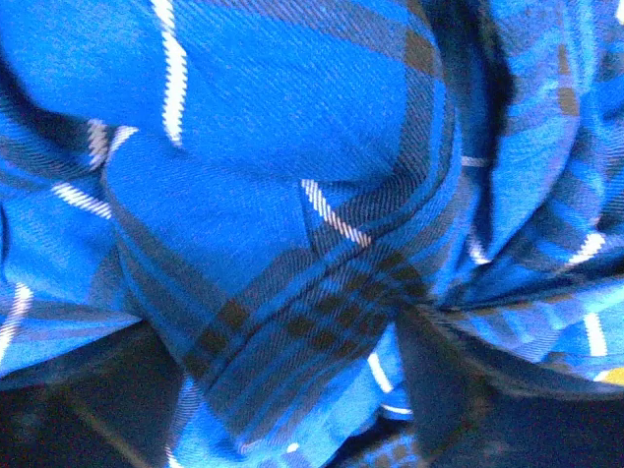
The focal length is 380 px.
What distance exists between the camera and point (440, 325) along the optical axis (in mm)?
106

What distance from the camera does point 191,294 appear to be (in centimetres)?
10.7

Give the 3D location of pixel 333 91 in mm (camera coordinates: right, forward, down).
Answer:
(5, 83, -31)

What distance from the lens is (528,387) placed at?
2.43 inches

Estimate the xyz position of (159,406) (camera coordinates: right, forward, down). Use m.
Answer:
(-0.045, 0.112, 0.051)

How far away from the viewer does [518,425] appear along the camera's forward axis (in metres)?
0.06

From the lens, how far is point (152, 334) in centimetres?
10.6

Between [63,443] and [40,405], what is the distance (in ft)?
0.04

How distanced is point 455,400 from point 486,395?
18mm

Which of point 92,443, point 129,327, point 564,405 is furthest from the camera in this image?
point 129,327

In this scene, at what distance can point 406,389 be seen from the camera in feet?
0.43

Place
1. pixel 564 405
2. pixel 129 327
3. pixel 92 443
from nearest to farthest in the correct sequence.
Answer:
pixel 564 405 → pixel 92 443 → pixel 129 327

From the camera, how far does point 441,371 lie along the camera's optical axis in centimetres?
9.7

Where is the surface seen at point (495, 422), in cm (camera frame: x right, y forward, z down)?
(3.4, 6.9, 3.5)

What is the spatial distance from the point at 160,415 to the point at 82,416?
0.04 m

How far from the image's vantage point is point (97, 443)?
80 mm

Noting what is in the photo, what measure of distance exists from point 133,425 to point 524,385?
0.09 m

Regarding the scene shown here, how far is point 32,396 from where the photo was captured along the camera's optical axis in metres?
0.06

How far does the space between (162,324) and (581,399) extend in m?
0.10

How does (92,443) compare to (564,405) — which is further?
(92,443)

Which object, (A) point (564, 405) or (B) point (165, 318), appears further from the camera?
(B) point (165, 318)
